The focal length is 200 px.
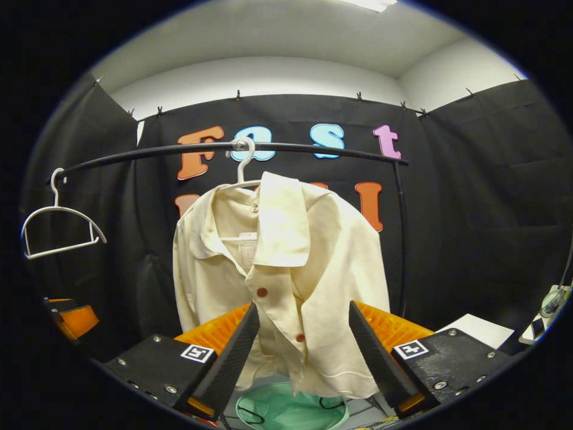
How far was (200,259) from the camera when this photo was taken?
313 millimetres

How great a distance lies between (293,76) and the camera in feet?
3.493

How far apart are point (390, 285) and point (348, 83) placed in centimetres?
167.7

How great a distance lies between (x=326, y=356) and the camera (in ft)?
0.659

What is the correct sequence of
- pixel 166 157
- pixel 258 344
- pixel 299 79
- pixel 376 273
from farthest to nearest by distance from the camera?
pixel 299 79, pixel 166 157, pixel 258 344, pixel 376 273

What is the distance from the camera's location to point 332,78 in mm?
1088

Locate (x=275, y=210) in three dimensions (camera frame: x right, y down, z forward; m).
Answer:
(-0.015, -0.007, 0.261)

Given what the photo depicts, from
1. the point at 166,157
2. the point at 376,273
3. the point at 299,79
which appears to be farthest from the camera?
the point at 299,79

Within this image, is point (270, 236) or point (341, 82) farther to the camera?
point (341, 82)

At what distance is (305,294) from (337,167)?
87.0 cm

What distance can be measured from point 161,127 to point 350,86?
4.599 ft

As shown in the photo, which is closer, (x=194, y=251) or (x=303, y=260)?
(x=303, y=260)

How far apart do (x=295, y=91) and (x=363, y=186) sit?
860mm

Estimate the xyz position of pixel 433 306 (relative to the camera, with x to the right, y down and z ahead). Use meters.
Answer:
(1.089, 0.779, 0.951)

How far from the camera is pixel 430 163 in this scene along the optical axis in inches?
39.66

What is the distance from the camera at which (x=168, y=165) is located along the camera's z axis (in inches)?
36.81

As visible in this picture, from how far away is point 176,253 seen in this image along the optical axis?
0.362m

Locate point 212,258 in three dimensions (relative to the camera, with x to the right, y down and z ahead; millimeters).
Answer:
(-133, 87, 313)

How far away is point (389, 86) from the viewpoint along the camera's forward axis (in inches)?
49.18

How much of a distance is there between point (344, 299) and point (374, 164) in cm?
99.4

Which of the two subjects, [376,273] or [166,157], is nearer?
[376,273]

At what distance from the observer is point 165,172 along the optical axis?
0.939m

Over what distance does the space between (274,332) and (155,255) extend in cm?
100.2
